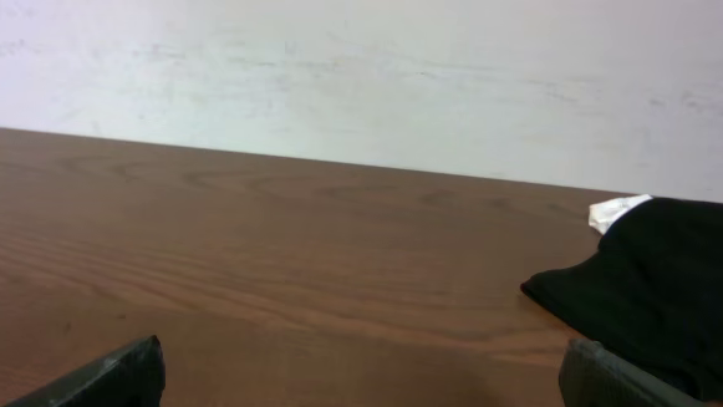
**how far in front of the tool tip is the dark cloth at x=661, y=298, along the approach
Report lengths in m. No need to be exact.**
Projected onto the approach axis, the distance from the fingertips to the dark cloth comes to 0.22 metres.

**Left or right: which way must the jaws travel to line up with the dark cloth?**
From the hand's current position, the dark cloth is to the right.

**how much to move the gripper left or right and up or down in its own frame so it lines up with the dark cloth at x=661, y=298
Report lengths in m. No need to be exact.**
The sideways and vertical offset from the gripper's axis to the dark cloth at x=661, y=298 is 0.26 metres to the right and 0.14 metres down.

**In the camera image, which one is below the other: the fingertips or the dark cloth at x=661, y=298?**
In the camera image, the fingertips are below the dark cloth at x=661, y=298.

